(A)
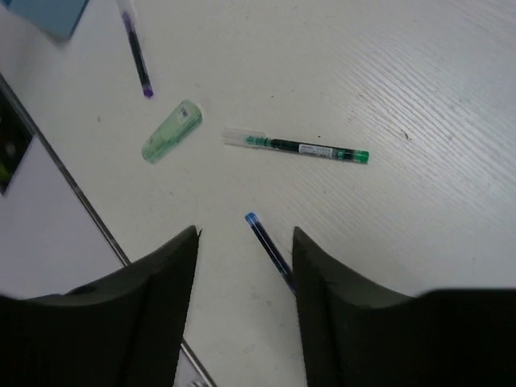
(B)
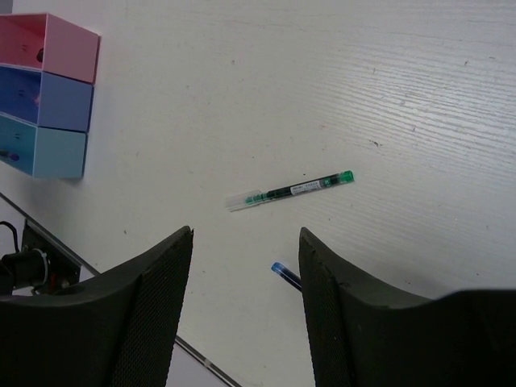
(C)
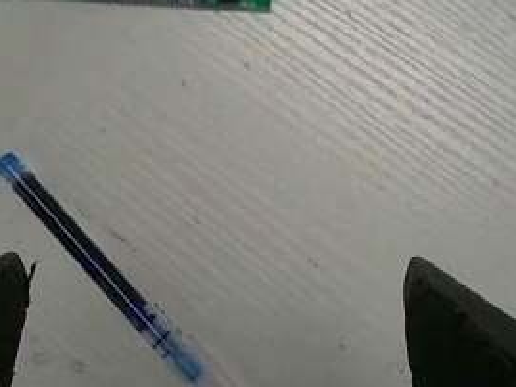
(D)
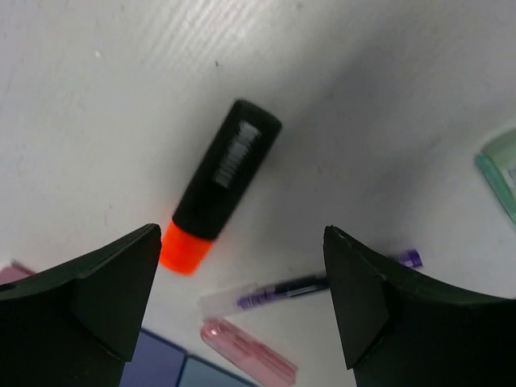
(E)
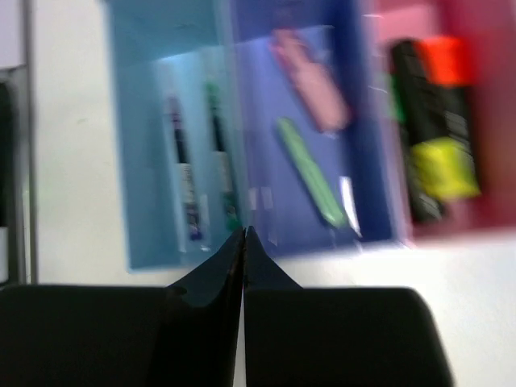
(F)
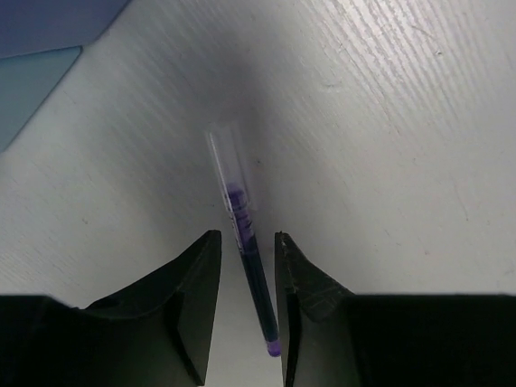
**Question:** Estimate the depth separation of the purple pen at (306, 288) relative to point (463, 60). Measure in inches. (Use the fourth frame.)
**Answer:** About 2.7 inches.

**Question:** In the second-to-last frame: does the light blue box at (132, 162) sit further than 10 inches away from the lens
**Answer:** No.

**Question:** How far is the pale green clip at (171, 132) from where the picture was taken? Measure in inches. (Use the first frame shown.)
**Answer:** About 13.2 inches.

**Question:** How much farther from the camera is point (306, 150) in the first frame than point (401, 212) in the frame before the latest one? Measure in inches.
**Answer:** 4.8 inches.

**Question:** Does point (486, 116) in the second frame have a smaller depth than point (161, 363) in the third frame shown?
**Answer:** Yes.

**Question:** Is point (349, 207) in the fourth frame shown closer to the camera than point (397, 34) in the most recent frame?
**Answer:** No.

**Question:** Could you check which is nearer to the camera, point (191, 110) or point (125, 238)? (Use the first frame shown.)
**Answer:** Point (191, 110).

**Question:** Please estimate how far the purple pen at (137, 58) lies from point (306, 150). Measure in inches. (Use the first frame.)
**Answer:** About 9.4 inches.

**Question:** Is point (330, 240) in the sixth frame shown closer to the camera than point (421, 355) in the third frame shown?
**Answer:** No.

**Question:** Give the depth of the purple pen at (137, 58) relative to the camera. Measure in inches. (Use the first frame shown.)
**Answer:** About 14.5 inches.

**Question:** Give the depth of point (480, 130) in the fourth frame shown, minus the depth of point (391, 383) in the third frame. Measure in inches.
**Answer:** -5.5 inches.

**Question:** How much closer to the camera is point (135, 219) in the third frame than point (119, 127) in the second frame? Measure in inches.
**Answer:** 6.6 inches.

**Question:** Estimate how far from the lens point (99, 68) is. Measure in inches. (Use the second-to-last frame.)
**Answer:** About 10.5 inches.

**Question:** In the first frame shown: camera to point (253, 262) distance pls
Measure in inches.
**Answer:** About 12.0 inches.

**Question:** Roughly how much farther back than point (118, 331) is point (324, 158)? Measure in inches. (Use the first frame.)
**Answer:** About 8.4 inches.

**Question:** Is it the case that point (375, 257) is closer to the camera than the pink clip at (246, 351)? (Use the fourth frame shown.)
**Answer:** Yes.

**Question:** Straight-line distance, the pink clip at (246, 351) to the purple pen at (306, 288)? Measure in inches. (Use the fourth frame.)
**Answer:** About 3.1 inches.

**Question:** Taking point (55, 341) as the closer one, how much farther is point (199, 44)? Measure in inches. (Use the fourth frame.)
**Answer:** About 2.4 inches.

